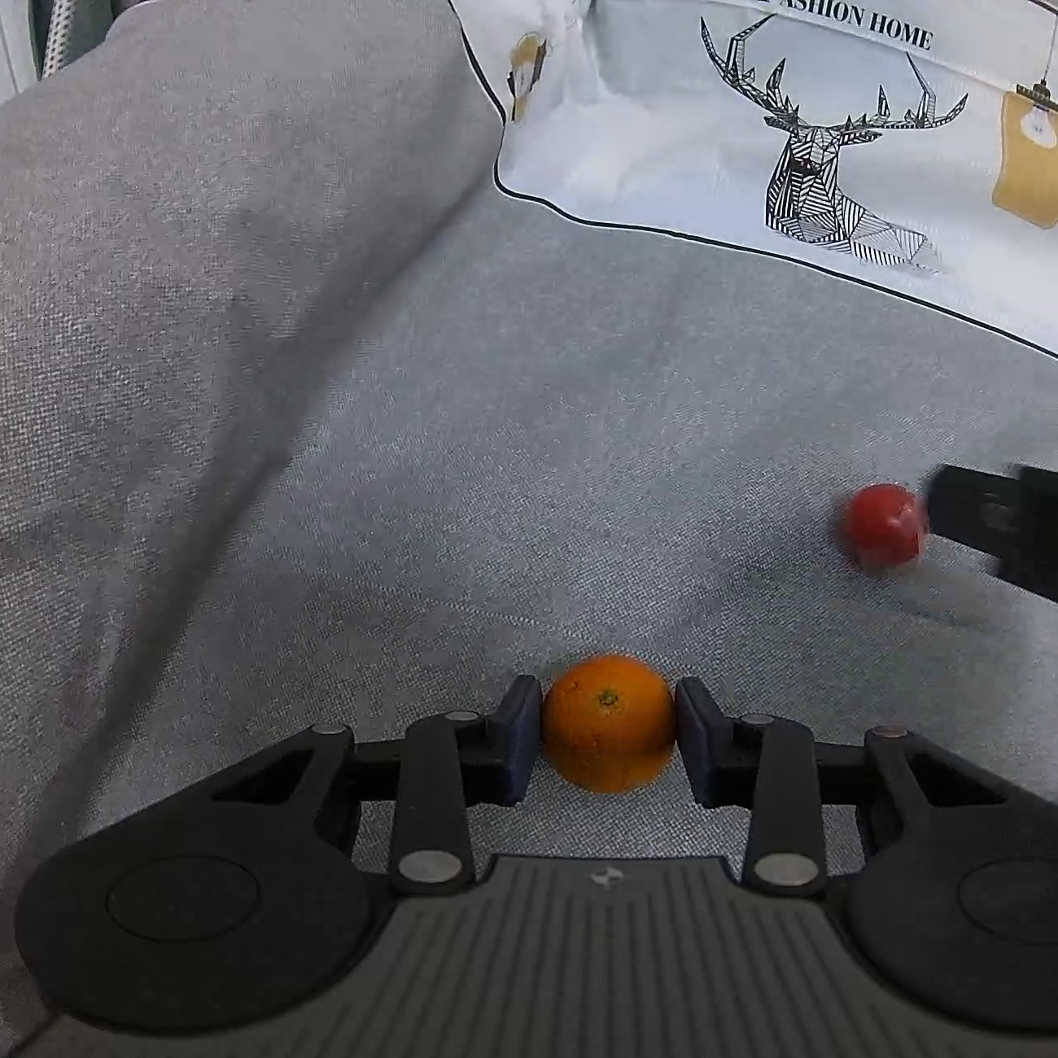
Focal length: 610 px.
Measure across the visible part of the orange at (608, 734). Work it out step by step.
True span: about 3.3 cm
Opposite edges: (603, 655), (613, 793)
Span in the image = sqrt((613 - 603)^2 + (793 - 655)^2) = 138 px
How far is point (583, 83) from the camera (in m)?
0.336
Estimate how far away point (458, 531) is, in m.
0.201
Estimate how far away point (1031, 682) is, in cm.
19.1
